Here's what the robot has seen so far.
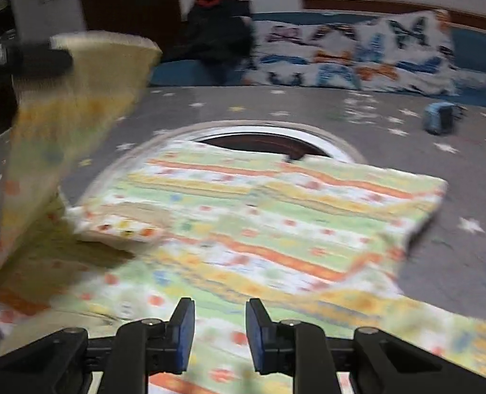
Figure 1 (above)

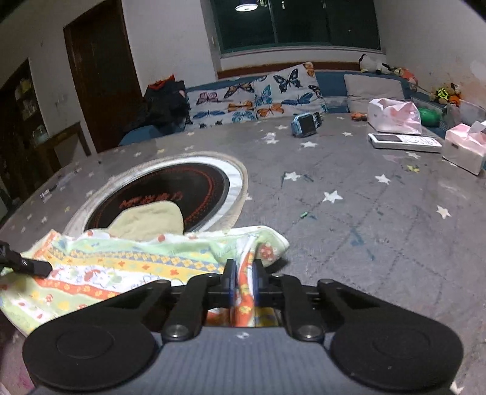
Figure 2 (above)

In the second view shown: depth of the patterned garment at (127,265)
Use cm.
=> Roughly 19.1 cm
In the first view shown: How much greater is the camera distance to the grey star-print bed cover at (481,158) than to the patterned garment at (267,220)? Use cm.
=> Roughly 7.1 cm
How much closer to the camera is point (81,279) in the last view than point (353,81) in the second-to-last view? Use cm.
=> 155.9 cm
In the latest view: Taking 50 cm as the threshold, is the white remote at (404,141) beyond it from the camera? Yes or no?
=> No
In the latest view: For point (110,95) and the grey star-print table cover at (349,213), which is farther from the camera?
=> Point (110,95)
